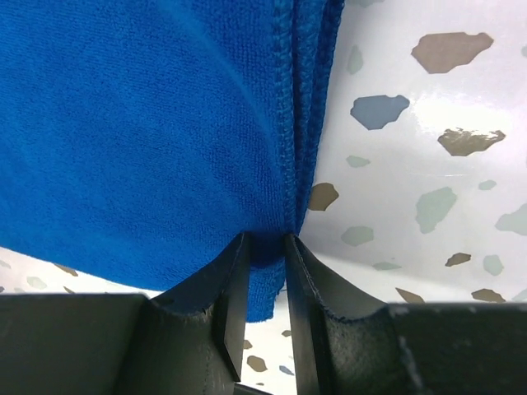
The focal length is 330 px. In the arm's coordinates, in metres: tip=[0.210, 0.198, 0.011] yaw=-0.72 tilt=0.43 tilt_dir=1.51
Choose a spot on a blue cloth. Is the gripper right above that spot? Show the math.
Blue cloth: pixel (161, 119)
Going straight down, the gripper lands at: (267, 241)
Error right in the image ≈ -0.045 m
Error up in the image ≈ 0.053 m
Image right, in the arm's axes = (cos(yaw), sin(yaw)) = (cos(-0.72), sin(-0.72)) = (0.752, -0.659)
Image up, in the arm's axes = (-sin(yaw), cos(yaw)) = (0.659, 0.752)
Move = error right × image right + error up × image up = -0.045 × (0.752, -0.659) + 0.053 × (0.659, 0.752) = (0.001, 0.070) m
Target = tip + move = (0.210, 0.198) + (0.001, 0.070) = (0.211, 0.268) m
Distance to move = √(0.001² + 0.070²) = 0.070 m
Lined up (within 0.02 m)? 0.070 ≥ 0.02, so no
